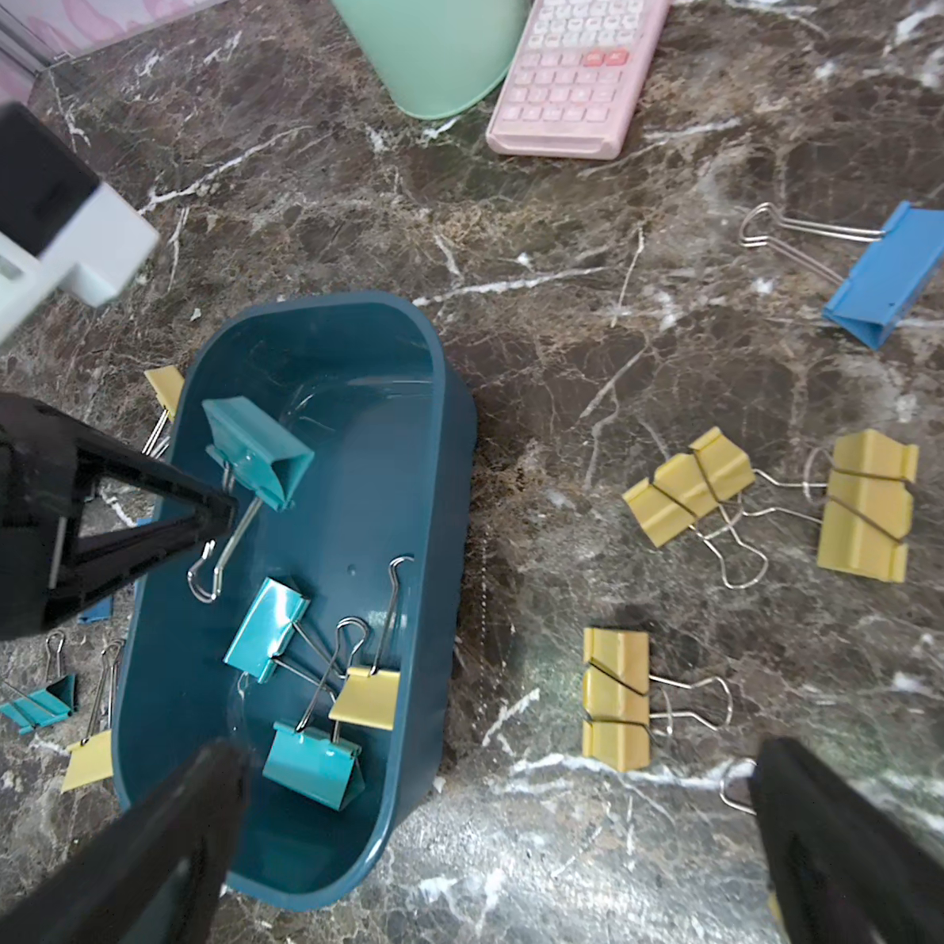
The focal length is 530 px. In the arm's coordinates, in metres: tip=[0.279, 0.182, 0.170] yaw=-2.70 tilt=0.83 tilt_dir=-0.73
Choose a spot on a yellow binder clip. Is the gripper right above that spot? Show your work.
Yellow binder clip: at (615, 681)
Spot straight below the gripper: (625, 701)
Offset right in the picture ≈ -0.003 m
Offset up in the picture ≈ 0.007 m
Picture right, in the arm's axes = (cos(yaw), sin(yaw)) = (cos(-2.70), sin(-2.70)) = (-0.904, -0.427)
Picture up, in the arm's axes = (-sin(yaw), cos(yaw)) = (0.427, -0.904)
Move = offset right · picture right + offset up · picture up = -0.003 · (-0.904, -0.427) + 0.007 · (0.427, -0.904) = (0.006, -0.005) m
Goal = tip + move = (0.279, 0.182) + (0.006, -0.005) = (0.285, 0.177) m
Length of the move = √(0.006² + (-0.005)²) = 0.008 m
Lined up (within 0.02 m)? 0.008 < 0.02, so yes
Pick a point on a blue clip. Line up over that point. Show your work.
Blue clip: at (895, 268)
Spot straight below the gripper: (625, 701)
Offset right in the picture ≈ 0.118 m
Offset up in the picture ≈ 0.158 m
Picture right, in the arm's axes = (cos(yaw), sin(yaw)) = (cos(-2.70), sin(-2.70)) = (-0.904, -0.427)
Picture up, in the arm's axes = (-sin(yaw), cos(yaw)) = (0.427, -0.904)
Move = offset right · picture right + offset up · picture up = 0.118 · (-0.904, -0.427) + 0.158 · (0.427, -0.904) = (-0.039, -0.193) m
Goal = tip + move = (0.279, 0.182) + (-0.039, -0.193) = (0.240, -0.011) m
Length of the move = √((-0.039)² + (-0.193)²) = 0.197 m
Lined up before the move (within 0.02 m)? 0.197 ≥ 0.02, so no
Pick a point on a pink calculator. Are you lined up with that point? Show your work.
Pink calculator: at (572, 86)
Spot straight below the gripper: (625, 701)
Offset right in the picture ≈ -0.008 m
Offset up in the picture ≈ 0.294 m
Picture right, in the arm's axes = (cos(yaw), sin(yaw)) = (cos(-2.70), sin(-2.70)) = (-0.904, -0.427)
Picture up, in the arm's axes = (-sin(yaw), cos(yaw)) = (0.427, -0.904)
Move = offset right · picture right + offset up · picture up = -0.008 · (-0.904, -0.427) + 0.294 · (0.427, -0.904) = (0.133, -0.262) m
Goal = tip + move = (0.279, 0.182) + (0.133, -0.262) = (0.412, -0.080) m
Length of the move = √(0.133² + (-0.262)²) = 0.294 m
Lined up (within 0.02 m)? 0.294 ≥ 0.02, so no
